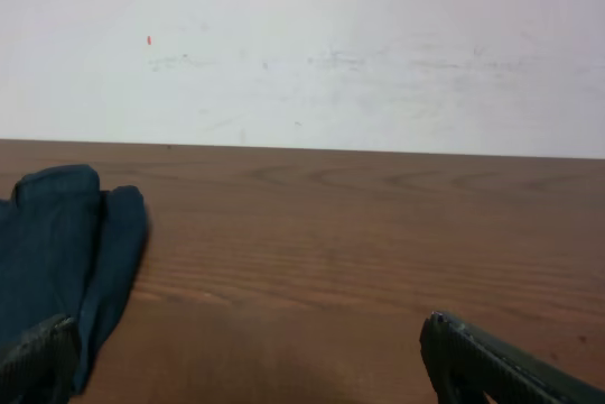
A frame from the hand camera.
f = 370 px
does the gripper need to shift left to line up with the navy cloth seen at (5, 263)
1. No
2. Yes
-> 2.
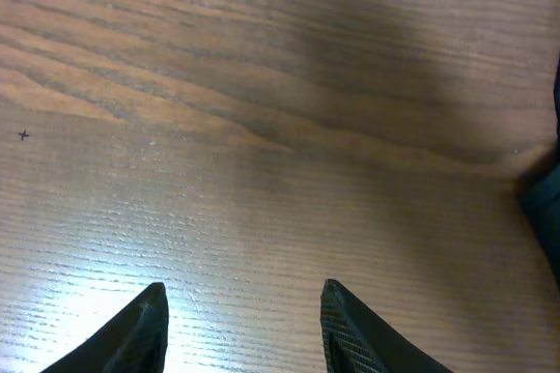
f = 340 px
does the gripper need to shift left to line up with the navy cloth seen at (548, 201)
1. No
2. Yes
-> 1.
